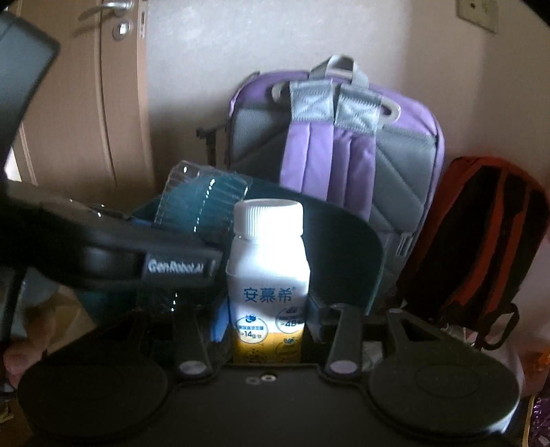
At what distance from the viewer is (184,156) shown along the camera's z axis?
63.0 centimetres

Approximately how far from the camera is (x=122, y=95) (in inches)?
18.01

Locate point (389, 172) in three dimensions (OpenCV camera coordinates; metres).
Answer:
(0.140, -0.075, 0.277)

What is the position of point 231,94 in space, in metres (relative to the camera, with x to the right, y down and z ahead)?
(-0.091, -0.307, 0.494)

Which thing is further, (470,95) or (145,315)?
(470,95)

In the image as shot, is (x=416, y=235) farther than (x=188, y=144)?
No

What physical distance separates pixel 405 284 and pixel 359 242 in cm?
26.0

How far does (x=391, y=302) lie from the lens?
1.398ft

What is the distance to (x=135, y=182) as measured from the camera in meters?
0.606

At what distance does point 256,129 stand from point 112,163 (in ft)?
1.658

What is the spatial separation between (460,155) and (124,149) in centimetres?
75.8

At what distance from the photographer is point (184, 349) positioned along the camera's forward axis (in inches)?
2.49

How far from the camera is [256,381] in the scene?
0.175 feet

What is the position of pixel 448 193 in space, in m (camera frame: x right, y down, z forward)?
(0.304, -0.071, 0.362)

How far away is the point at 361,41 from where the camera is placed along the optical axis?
0.337 m

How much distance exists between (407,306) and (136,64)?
2.495 feet

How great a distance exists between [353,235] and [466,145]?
1.131ft

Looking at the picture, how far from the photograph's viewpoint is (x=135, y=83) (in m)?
0.436

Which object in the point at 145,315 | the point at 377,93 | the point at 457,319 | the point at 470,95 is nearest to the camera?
the point at 145,315

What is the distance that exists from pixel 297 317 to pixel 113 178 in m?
0.705

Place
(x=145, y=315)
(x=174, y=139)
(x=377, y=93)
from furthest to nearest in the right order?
(x=174, y=139) > (x=377, y=93) > (x=145, y=315)

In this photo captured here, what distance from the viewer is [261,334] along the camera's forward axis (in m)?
0.117

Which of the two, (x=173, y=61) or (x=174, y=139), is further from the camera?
(x=174, y=139)
